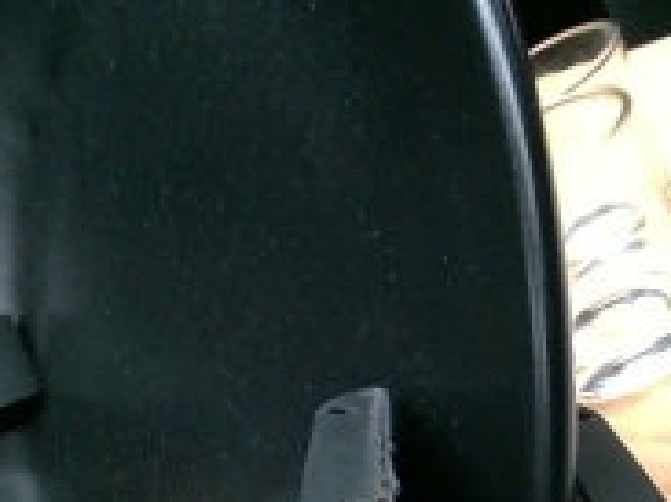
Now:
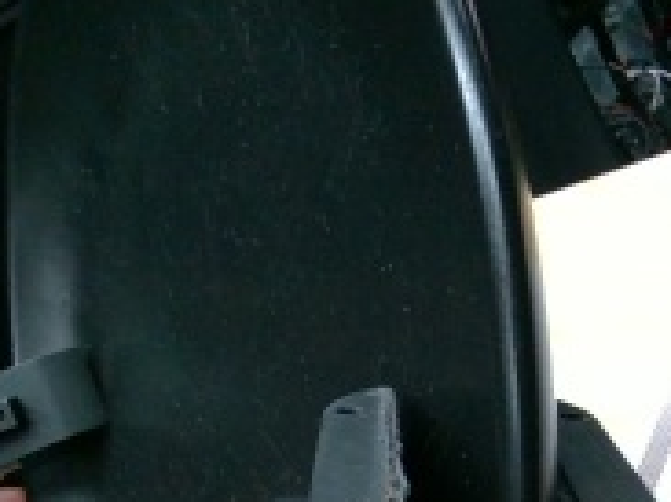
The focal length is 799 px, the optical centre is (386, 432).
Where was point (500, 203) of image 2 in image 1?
moved
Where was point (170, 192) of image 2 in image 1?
moved
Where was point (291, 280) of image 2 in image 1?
moved
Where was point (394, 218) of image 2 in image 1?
moved
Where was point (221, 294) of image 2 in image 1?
moved
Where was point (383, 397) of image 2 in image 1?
moved
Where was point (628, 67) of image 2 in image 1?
out of view
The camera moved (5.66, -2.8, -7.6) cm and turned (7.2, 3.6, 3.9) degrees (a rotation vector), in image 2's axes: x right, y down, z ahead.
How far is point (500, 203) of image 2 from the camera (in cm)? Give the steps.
Match in image 1: it moved, so can't triangulate
Depth ≈ 7.4 cm
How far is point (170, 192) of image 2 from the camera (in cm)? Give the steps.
Match in image 1: it moved, so can't triangulate
Depth ≈ 18.2 cm
